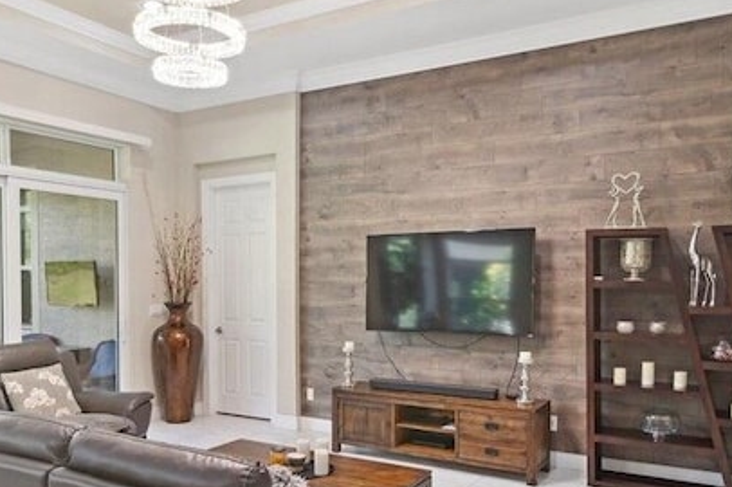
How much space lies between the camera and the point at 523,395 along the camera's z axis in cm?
450

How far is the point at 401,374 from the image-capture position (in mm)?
5173

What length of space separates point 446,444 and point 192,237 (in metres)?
3.19

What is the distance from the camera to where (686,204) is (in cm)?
421

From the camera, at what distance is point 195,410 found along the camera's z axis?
20.2 ft

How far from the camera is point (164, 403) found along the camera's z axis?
5884mm

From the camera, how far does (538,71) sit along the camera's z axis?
15.4 ft

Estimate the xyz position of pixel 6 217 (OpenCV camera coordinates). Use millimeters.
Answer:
(-2777, -202, 4829)

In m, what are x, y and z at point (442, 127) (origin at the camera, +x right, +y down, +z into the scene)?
(0.59, -0.91, 5.05)

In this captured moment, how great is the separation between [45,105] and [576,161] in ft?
13.5

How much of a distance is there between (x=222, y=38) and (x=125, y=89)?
133cm

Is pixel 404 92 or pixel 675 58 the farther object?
pixel 404 92

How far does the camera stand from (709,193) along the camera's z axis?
4.15 m

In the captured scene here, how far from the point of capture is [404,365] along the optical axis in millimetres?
5168

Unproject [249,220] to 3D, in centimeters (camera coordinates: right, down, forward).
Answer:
(-112, -22, 611)

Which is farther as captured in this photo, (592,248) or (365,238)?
(365,238)

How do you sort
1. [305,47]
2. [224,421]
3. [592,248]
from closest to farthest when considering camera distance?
[592,248], [305,47], [224,421]

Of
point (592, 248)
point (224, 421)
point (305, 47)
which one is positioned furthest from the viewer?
point (224, 421)

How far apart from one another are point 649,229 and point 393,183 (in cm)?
200

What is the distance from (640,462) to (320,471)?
8.25 feet

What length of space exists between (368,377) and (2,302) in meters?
2.93

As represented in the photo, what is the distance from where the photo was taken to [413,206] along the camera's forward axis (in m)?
5.18

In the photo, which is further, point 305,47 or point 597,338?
point 305,47
